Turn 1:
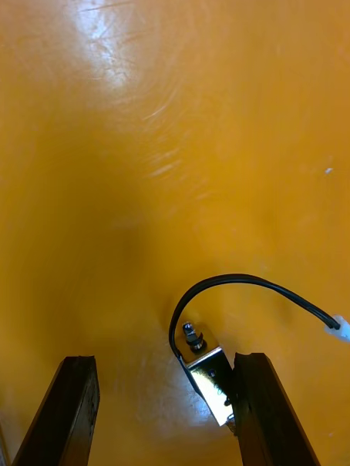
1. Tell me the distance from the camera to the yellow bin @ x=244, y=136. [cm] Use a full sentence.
From the viewpoint of this photo, the yellow bin @ x=244, y=136 is 9.8 cm away.
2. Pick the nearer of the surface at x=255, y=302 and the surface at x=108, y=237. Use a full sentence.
Measured from the camera, the closer of the surface at x=255, y=302 and the surface at x=108, y=237 is the surface at x=108, y=237.
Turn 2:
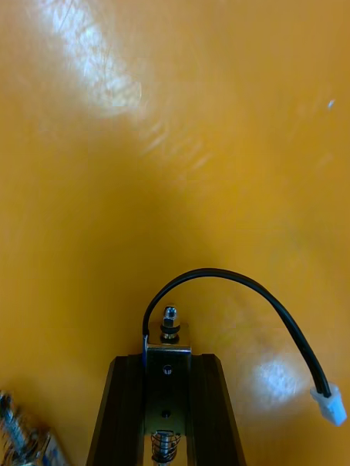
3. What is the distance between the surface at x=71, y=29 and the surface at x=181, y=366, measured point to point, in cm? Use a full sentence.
The actual distance between the surface at x=71, y=29 and the surface at x=181, y=366 is close to 10.4 cm.
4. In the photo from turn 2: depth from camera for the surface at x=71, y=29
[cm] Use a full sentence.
The surface at x=71, y=29 sits 8.3 cm from the camera.
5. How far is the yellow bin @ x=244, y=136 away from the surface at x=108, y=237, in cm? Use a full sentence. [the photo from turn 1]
The actual distance between the yellow bin @ x=244, y=136 and the surface at x=108, y=237 is close to 5.5 cm.
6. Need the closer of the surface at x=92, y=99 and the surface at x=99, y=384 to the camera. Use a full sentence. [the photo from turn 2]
Of the surface at x=92, y=99 and the surface at x=99, y=384, the camera is closer to the surface at x=92, y=99.
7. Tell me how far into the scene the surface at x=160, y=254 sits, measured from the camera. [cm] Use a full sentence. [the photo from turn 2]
The surface at x=160, y=254 lies at roughly 10.1 cm from the camera.
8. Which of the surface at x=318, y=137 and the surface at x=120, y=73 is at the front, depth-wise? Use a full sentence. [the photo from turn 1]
Between the surface at x=318, y=137 and the surface at x=120, y=73, the one more in the foreground is the surface at x=120, y=73.
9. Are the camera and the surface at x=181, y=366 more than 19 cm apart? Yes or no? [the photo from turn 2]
no
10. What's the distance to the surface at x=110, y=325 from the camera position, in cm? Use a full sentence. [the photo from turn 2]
Seen from the camera, the surface at x=110, y=325 lies at a depth of 10.4 cm.
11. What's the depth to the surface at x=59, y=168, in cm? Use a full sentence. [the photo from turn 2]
The distance between the lens and the surface at x=59, y=168 is 9.1 cm.
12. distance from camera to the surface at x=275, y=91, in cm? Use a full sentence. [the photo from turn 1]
The distance between the lens and the surface at x=275, y=91 is 9.6 cm.
